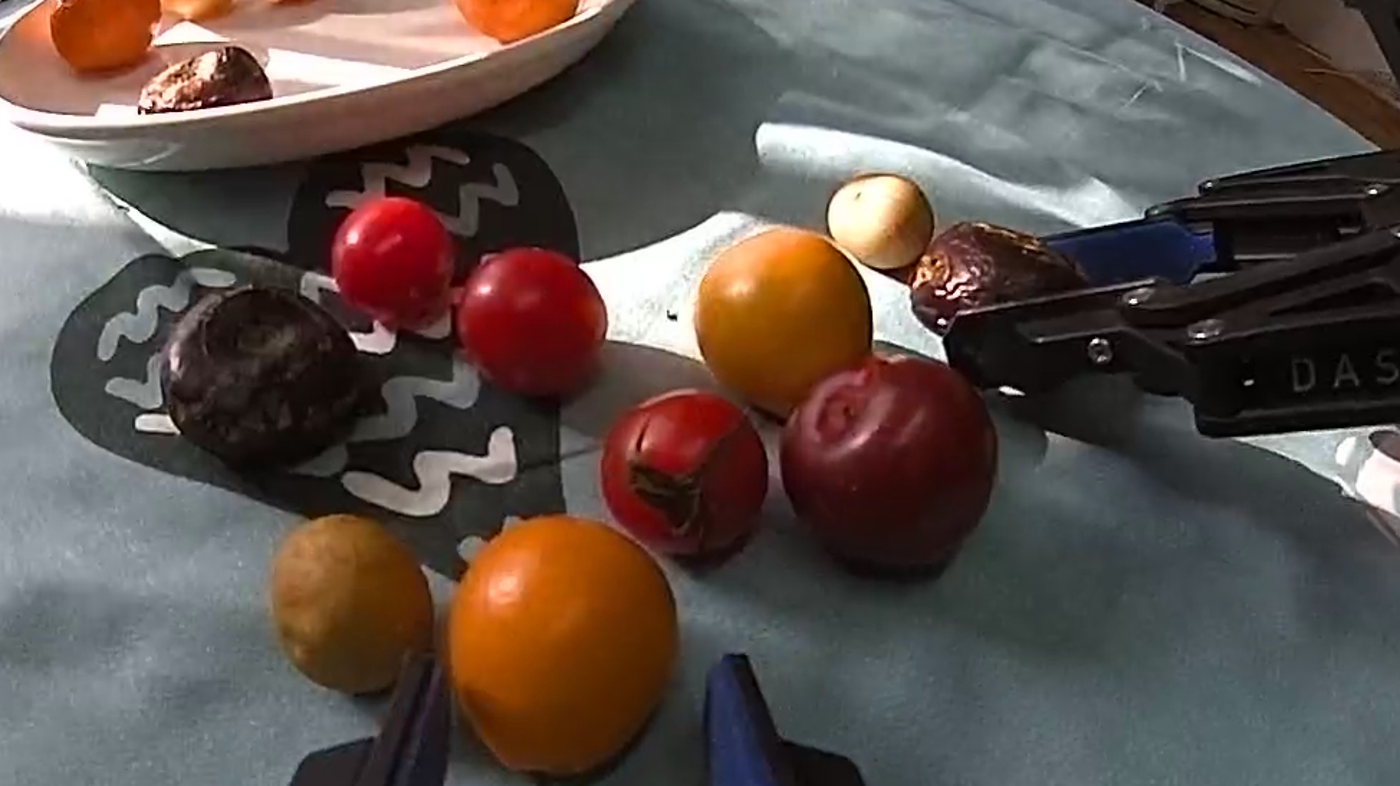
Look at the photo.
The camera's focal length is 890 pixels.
### Which way should the wrist camera pan, right or left, to push the small yellow fruit @ (354, 614) out of the image soonest? Return JSON.
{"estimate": "right"}

### If I flick the dark fruit @ (976, 263) sideways toward whichever left-or-right border of the image is closest, does it go left or right? Return JSON.
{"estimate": "right"}

### Which way, left or right, should the view swing so the shot moves off the smooth orange fruit @ (561, 620) and onto the dark fruit @ (976, 263)? Return JSON.
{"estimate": "right"}

### Cropping away the lower part of the picture bit by bit, which of the dark fruit @ (976, 263) or the small yellow fruit @ (354, 614) is the last to remain? Return JSON.
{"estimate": "the dark fruit"}

